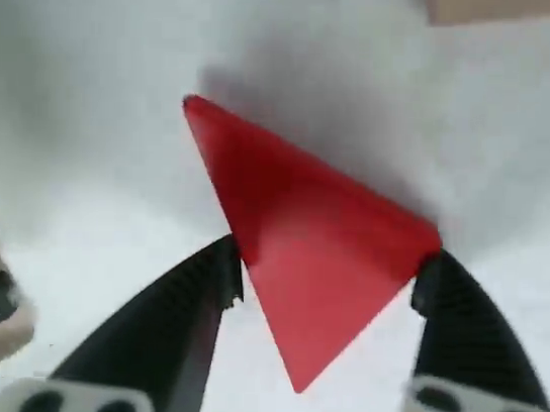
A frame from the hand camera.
**Question:** Is the spot at (153, 64) nearer than 200 mm to the camera or not?
**Answer:** Yes

**Question:** Is the spot at (122, 213) nearer than 90 mm to the camera or not?
**Answer:** No

**Question:** Is the spot at (316, 30) nearer than 80 mm to the camera or not?
**Answer:** No

**Question:** Is the spot at (108, 349) nearer than 200 mm to the camera or not?
**Answer:** Yes

**Question:** Is the spot at (326, 248) nearer than 200 mm to the camera or not?
**Answer:** Yes

**Question:** Is the spot at (169, 346) nearer than 60 mm to the camera or not?
**Answer:** No

